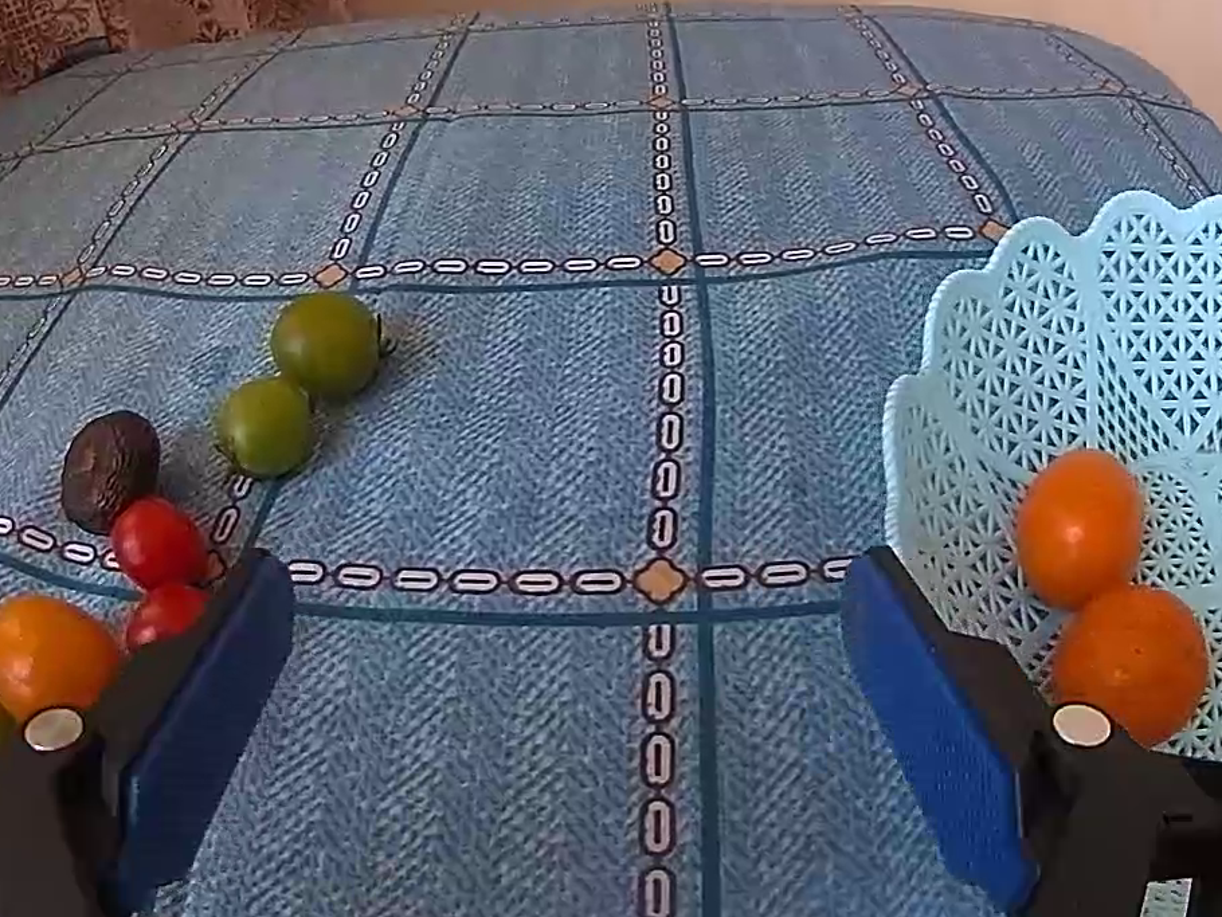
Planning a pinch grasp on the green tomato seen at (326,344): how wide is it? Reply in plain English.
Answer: The estimated width of the green tomato seen at (326,344) is 3.5 cm.
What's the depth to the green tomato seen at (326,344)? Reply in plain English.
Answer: The estimated depth of the green tomato seen at (326,344) from the camera is 24.7 cm.
